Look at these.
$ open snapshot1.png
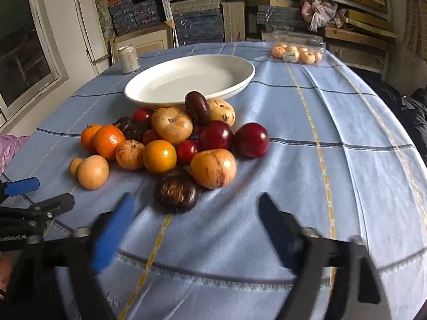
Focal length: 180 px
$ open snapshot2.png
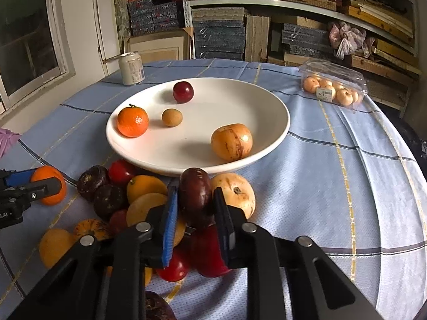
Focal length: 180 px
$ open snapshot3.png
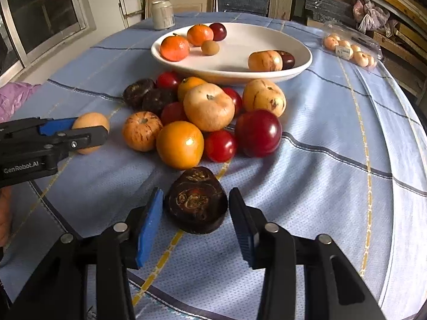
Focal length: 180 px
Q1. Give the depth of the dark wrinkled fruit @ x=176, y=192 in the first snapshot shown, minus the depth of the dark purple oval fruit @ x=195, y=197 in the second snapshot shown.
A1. 5.6 cm.

